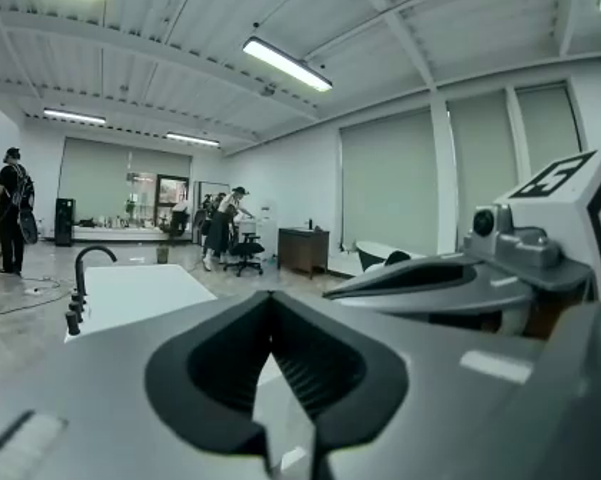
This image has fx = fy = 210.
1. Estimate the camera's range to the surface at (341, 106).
293.4 centimetres
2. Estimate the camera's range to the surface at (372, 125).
297.8 centimetres
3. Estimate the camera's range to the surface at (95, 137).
304.9 centimetres
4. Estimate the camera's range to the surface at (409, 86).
220.4 centimetres
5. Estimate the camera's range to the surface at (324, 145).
349.8 centimetres
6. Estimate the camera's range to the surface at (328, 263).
369.9 centimetres
